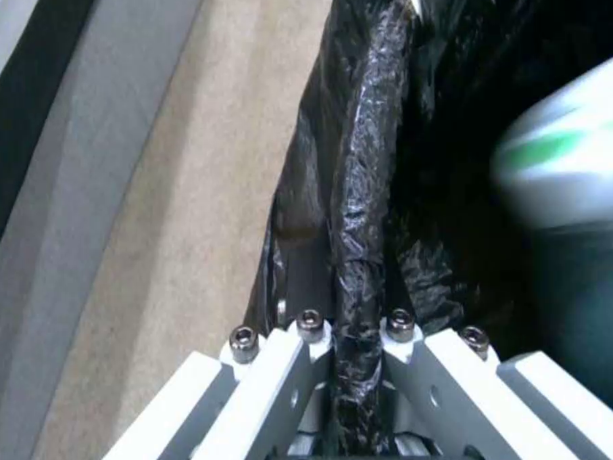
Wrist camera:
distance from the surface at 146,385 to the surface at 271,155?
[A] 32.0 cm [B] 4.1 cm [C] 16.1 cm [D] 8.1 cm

[A]

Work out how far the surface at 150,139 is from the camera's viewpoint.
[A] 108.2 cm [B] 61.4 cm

[B]

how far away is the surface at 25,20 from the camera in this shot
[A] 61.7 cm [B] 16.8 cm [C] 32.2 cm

[C]

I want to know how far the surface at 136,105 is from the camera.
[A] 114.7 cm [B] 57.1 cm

[B]

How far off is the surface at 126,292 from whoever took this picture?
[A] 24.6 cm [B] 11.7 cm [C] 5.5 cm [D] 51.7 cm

[D]

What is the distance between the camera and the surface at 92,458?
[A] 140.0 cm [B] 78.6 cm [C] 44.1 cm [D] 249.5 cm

[C]

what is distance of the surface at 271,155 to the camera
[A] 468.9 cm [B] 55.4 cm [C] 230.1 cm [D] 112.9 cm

[B]

